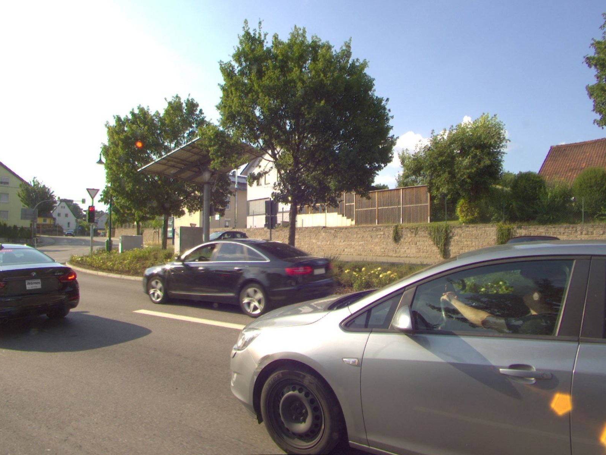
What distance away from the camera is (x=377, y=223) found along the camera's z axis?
2829cm

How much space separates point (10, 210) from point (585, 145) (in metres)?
78.7

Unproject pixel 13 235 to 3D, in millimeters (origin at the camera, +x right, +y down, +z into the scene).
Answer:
(-39203, 1029, 48796)

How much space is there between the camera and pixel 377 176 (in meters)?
11.6

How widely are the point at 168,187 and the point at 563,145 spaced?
3921cm

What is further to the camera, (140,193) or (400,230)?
(400,230)

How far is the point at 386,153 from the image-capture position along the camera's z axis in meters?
10.6

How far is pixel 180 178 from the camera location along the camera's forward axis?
1702 centimetres

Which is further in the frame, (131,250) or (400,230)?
(400,230)

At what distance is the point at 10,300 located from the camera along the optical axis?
545cm

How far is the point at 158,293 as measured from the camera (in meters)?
8.32

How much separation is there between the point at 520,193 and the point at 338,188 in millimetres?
14826

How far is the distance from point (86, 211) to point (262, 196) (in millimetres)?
20954

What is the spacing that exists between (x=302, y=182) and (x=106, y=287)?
6.70 metres

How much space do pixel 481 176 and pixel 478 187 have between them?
0.68m

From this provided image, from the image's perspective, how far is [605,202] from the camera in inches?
714

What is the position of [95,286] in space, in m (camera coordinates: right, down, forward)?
(-6.38, 1.75, 11.19)

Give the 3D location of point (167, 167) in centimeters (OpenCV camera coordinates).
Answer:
(-573, -242, 1557)

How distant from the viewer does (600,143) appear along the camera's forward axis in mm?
36508

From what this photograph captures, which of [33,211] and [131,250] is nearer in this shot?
[131,250]

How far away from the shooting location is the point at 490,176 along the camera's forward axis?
2261 cm

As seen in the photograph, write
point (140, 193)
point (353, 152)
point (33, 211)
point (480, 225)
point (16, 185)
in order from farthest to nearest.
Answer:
1. point (16, 185)
2. point (33, 211)
3. point (480, 225)
4. point (140, 193)
5. point (353, 152)

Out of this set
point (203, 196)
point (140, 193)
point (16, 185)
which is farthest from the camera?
point (16, 185)
